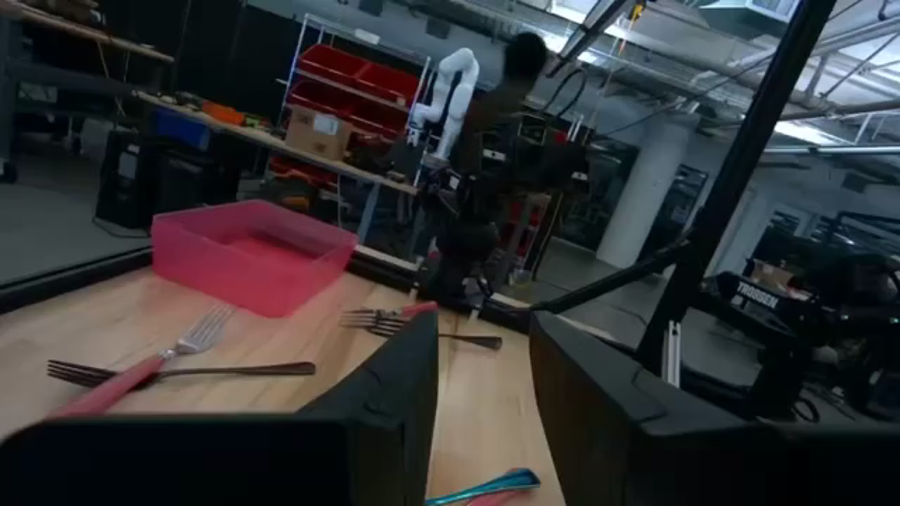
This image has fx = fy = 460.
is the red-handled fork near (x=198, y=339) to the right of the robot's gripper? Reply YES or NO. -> NO
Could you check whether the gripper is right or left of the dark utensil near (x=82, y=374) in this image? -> right
